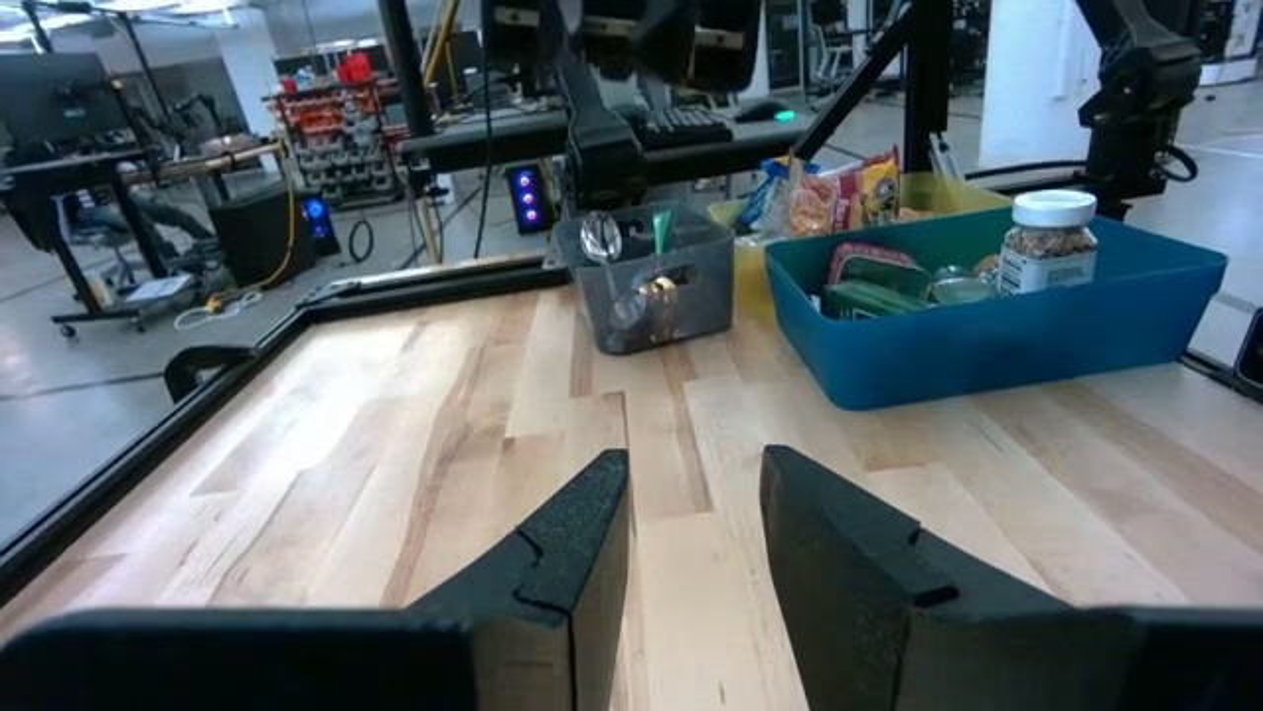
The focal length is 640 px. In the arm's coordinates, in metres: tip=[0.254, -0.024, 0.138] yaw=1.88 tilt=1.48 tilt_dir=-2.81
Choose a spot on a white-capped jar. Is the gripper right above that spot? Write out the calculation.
White-capped jar: at (1050, 239)
Going straight down, the gripper lands: below the image
Offset right in the image ≈ 0.240 m
Offset up in the image ≈ 0.303 m
Image right, in the arm's axes = (cos(yaw), sin(yaw)) = (cos(1.88), sin(1.88)) = (-0.304, 0.953)
Image up, in the arm's axes = (-sin(yaw), cos(yaw)) = (-0.953, -0.304)
Move = offset right × image right + offset up × image up = 0.240 × (-0.304, 0.953) + 0.303 × (-0.953, -0.304) = (-0.362, 0.137) m
Goal = tip + move = (0.254, -0.024) + (-0.362, 0.137) = (-0.108, 0.113) m
Distance to move = √((-0.362)² + 0.137²) = 0.387 m
Lined up (within 0.02 m)? 0.387 ≥ 0.02, so no
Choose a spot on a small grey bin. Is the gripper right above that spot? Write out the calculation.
Small grey bin: at (642, 316)
Going straight down, the gripper lands: below the image
Offset right in the image ≈ -0.028 m
Offset up in the image ≈ 0.406 m
Image right, in the arm's axes = (cos(yaw), sin(yaw)) = (cos(1.88), sin(1.88)) = (-0.304, 0.953)
Image up, in the arm's axes = (-sin(yaw), cos(yaw)) = (-0.953, -0.304)
Move = offset right × image right + offset up × image up = -0.028 × (-0.304, 0.953) + 0.406 × (-0.953, -0.304) = (-0.378, -0.150) m
Goal = tip + move = (0.254, -0.024) + (-0.378, -0.150) = (-0.124, -0.174) m
Distance to move = √((-0.378)² + (-0.150)²) = 0.407 m
Lined up (within 0.02 m)? 0.407 ≥ 0.02, so no
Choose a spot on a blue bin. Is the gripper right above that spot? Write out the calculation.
Blue bin: at (1112, 324)
Going straight down, the gripper lands: below the image
Offset right in the image ≈ 0.269 m
Offset up in the image ≈ 0.277 m
Image right, in the arm's axes = (cos(yaw), sin(yaw)) = (cos(1.88), sin(1.88)) = (-0.304, 0.953)
Image up, in the arm's axes = (-sin(yaw), cos(yaw)) = (-0.953, -0.304)
Move = offset right × image right + offset up × image up = 0.269 × (-0.304, 0.953) + 0.277 × (-0.953, -0.304) = (-0.346, 0.172) m
Goal = tip + move = (0.254, -0.024) + (-0.346, 0.172) = (-0.092, 0.148) m
Distance to move = √((-0.346)² + 0.172²) = 0.386 m
Lined up (within 0.02 m)? 0.386 ≥ 0.02, so no
